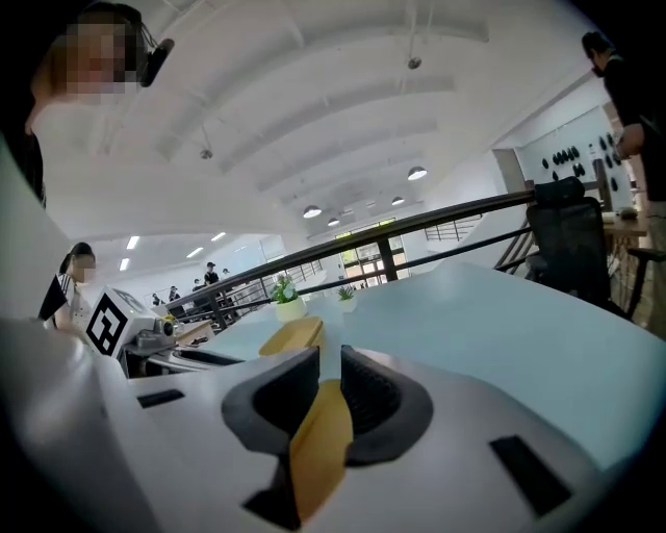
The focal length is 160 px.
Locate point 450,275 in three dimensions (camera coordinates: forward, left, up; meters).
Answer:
(0.524, -0.461, -0.020)

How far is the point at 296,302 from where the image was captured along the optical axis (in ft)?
1.90

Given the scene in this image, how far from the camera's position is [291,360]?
0.08m

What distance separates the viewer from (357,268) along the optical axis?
7.15 metres

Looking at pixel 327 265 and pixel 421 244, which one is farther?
pixel 327 265

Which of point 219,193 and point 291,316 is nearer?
point 291,316

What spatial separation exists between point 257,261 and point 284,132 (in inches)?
171.10

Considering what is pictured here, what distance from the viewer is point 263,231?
4.55 metres

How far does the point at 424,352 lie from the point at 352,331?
0.19 m

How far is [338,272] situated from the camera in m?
7.11

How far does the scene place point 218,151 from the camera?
91.43 inches

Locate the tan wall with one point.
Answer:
(317,448)

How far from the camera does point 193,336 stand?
0.86m

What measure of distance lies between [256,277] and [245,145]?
3.31m

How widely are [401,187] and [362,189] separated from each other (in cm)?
159.4

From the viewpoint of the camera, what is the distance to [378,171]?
4858 millimetres

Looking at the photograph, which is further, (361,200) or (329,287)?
(361,200)

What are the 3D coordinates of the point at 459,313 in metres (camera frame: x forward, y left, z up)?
(0.293, -0.292, -0.100)
